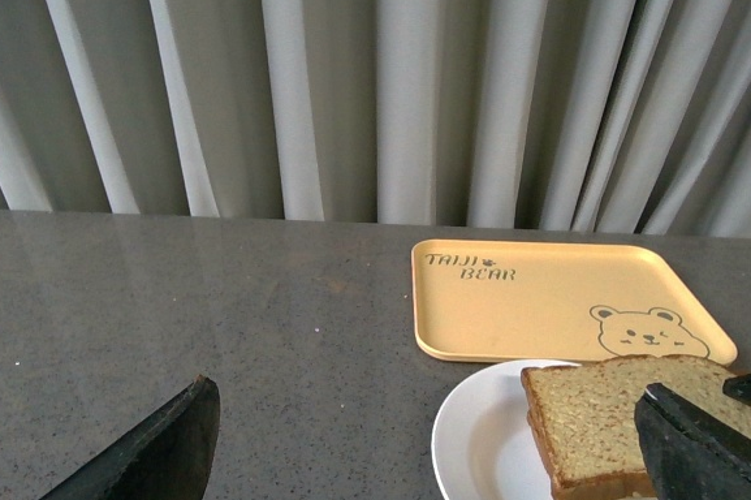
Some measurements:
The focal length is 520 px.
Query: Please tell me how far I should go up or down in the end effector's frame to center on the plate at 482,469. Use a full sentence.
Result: The vertical component of the plate at 482,469's offset from the gripper axis, in the wrist image, is 22.7 cm down.
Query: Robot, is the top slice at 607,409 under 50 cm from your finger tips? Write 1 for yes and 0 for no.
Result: 1
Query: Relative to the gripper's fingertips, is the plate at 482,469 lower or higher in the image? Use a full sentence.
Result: In the image, the plate at 482,469 appears lower than the gripper's fingertips.
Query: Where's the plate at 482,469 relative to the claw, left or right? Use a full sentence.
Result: Relative to my fingers, the plate at 482,469 is on my right.
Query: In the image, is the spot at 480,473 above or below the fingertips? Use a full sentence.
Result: In the image, the spot at 480,473 is below the fingertips.
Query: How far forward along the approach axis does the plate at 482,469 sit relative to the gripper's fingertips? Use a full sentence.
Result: Along where the gripper points, the separation between its tips and the plate at 482,469 is 17.7 cm.
